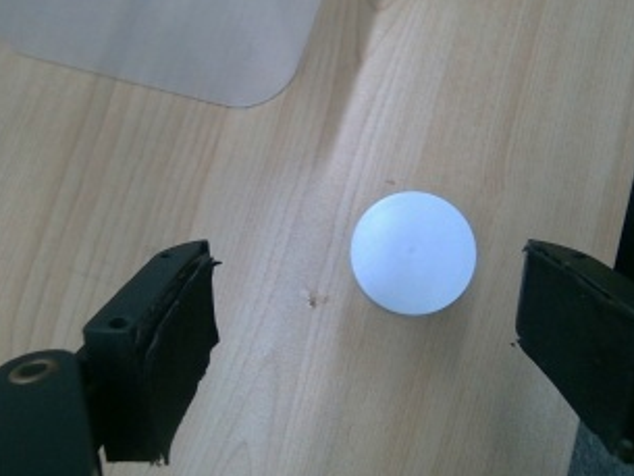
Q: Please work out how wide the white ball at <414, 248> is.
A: 1.5 inches
